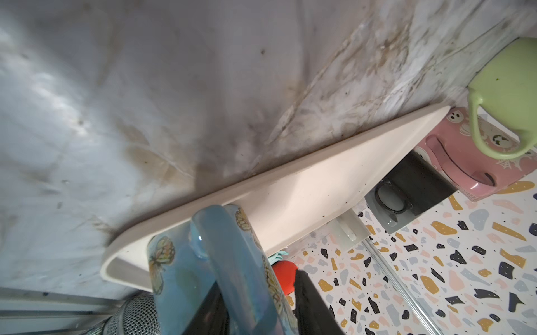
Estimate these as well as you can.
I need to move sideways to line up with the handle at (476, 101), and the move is 269 millimetres right.
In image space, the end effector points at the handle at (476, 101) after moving up.
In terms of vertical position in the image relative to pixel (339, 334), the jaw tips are further up.
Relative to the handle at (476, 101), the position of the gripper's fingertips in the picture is lower.
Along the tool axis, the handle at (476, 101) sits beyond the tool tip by 187 millimetres.
